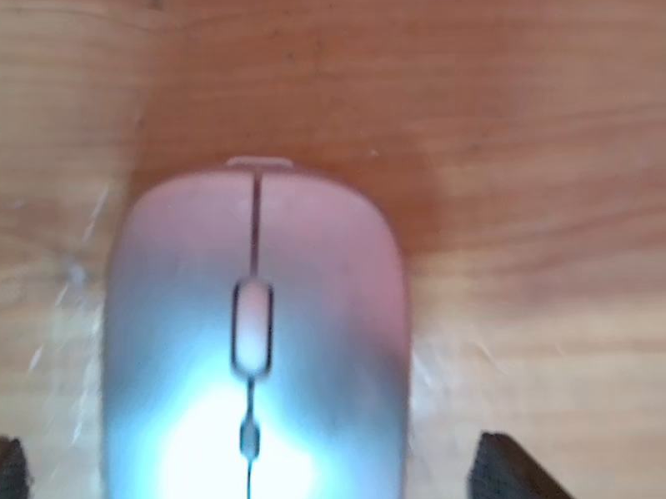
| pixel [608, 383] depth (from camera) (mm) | 131 |
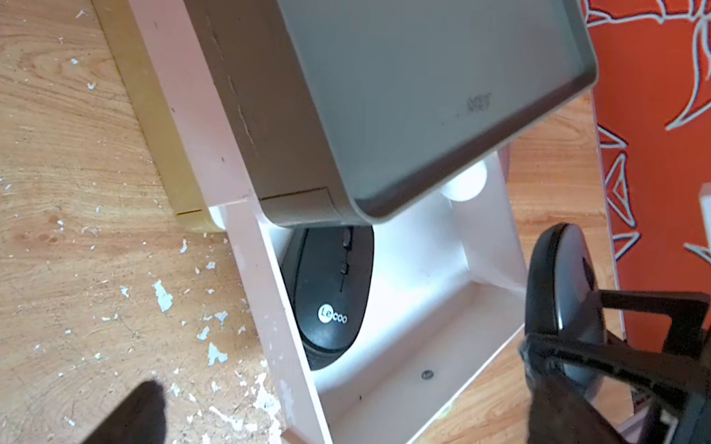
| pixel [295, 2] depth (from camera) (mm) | 149 |
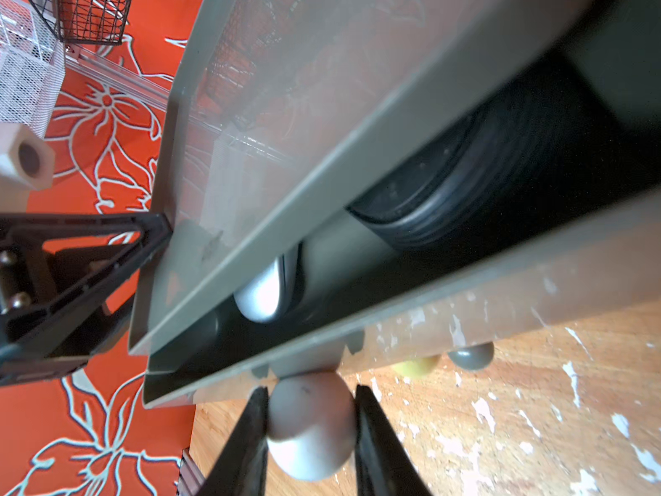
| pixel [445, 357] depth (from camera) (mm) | 243 |
